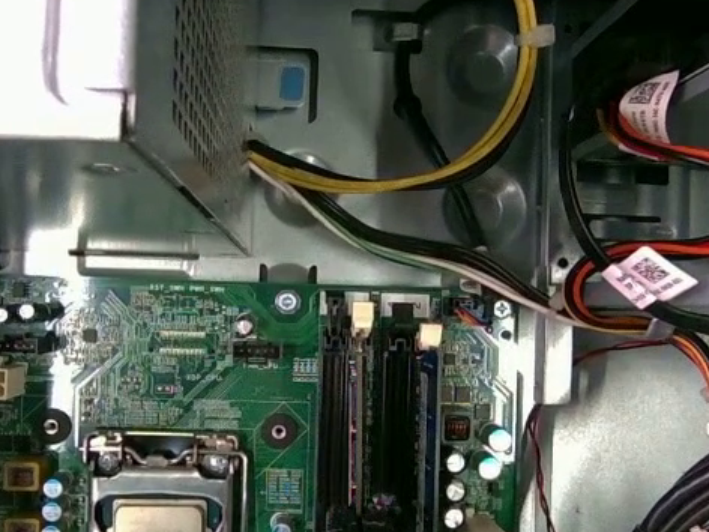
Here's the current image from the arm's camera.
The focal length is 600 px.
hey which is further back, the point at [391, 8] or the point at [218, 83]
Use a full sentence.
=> Between the point at [391, 8] and the point at [218, 83], the greater distance from the camera belongs to the point at [391, 8].
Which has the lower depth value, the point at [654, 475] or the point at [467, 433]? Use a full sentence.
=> Between the point at [654, 475] and the point at [467, 433], the one that comes first in depth is the point at [467, 433].
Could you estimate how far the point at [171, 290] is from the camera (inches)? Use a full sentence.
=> In this image, the depth of the point at [171, 290] is roughly 7.7 inches.
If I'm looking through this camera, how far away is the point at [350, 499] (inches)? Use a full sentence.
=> The point at [350, 499] lies at roughly 7.4 inches from the camera.
